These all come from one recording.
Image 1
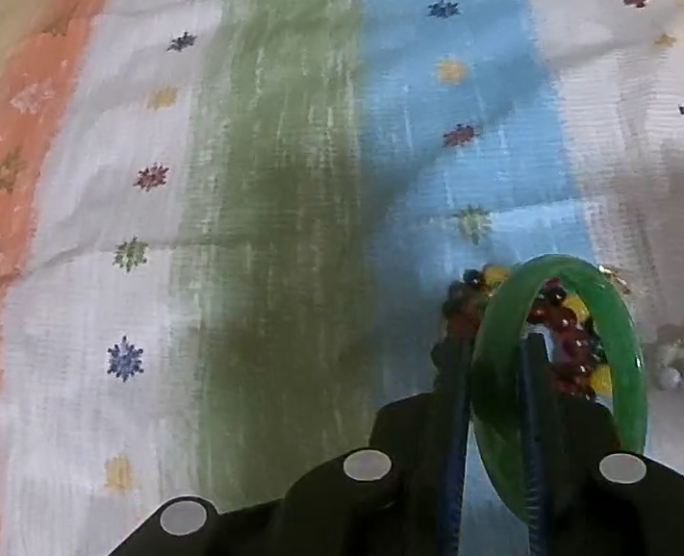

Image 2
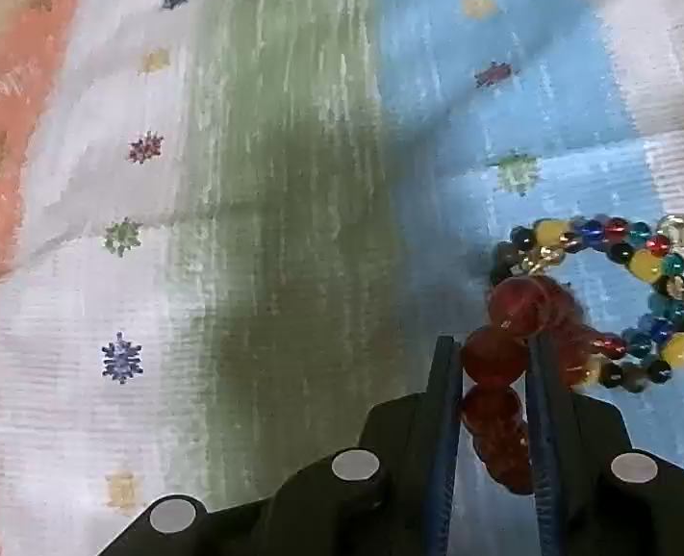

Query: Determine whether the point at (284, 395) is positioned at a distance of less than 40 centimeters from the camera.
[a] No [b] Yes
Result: b
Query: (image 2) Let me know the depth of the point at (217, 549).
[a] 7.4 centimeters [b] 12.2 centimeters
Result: a
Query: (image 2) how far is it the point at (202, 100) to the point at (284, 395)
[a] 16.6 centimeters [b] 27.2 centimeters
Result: a
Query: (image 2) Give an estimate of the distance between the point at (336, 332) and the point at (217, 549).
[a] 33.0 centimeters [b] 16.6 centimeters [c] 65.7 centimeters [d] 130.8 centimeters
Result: b
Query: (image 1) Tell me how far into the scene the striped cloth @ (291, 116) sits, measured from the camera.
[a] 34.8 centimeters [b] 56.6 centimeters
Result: a
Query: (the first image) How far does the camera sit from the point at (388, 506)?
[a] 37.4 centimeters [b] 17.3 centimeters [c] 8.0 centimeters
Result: c
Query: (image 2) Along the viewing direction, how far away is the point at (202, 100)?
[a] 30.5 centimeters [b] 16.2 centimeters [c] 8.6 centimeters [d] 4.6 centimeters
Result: a
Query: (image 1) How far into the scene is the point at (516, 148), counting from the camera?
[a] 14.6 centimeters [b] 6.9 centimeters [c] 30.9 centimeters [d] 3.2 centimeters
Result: c
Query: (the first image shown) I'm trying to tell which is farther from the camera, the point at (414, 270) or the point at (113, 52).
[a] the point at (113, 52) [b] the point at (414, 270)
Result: a
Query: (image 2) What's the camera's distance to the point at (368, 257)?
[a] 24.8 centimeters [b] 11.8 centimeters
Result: a
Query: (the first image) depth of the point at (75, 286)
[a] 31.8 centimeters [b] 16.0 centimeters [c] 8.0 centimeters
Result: a
